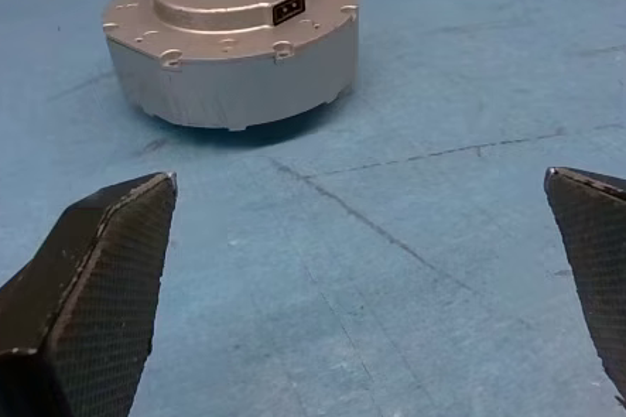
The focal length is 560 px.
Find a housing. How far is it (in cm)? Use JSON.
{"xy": [231, 60], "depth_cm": 18.9}
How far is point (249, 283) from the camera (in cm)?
15.4
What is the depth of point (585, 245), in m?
0.091
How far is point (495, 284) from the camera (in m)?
0.149
